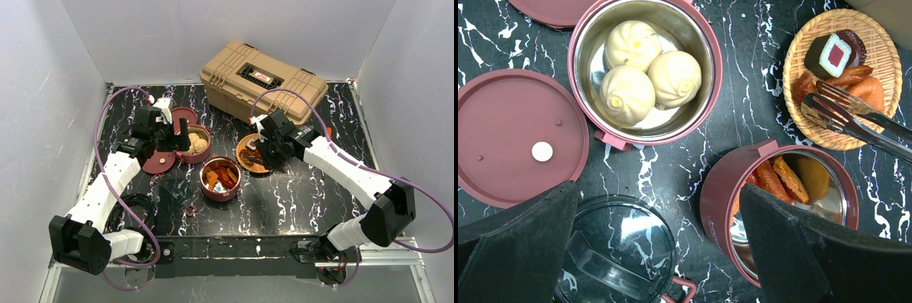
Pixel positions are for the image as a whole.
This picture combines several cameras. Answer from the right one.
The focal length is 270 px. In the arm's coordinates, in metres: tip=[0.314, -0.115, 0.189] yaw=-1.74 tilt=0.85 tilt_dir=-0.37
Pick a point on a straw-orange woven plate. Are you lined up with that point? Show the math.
Straw-orange woven plate: at (888, 57)
Going straight down, the gripper lands at: (625, 162)
Gap right in the image: about 0.348 m
Gap up in the image: about 0.139 m
Image right, in the arm's axes = (cos(yaw), sin(yaw)) = (cos(-1.74), sin(-1.74)) = (-0.168, -0.986)
Image up, in the arm's axes = (-sin(yaw), cos(yaw)) = (0.986, -0.168)
Move = gap right * image right + gap up * image up = 0.348 * (-0.168, -0.986) + 0.139 * (0.986, -0.168) = (0.079, -0.366) m
Goal = tip + move = (0.314, -0.115) + (0.079, -0.366) = (0.393, -0.481) m
Distance to move = sqrt(0.079^2 + (-0.366)^2) = 0.374 m
Lined up (within 0.02 m)? 0.374 >= 0.02, so no
